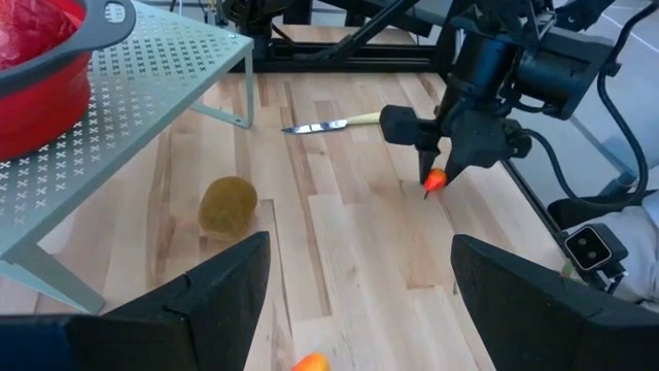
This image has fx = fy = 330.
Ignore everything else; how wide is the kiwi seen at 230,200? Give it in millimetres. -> 56 mm.
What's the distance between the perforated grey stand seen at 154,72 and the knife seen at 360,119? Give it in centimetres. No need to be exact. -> 30 cm.
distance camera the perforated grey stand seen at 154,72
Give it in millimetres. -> 327 mm.
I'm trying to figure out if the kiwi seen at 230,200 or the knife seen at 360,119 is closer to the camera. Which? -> The kiwi.
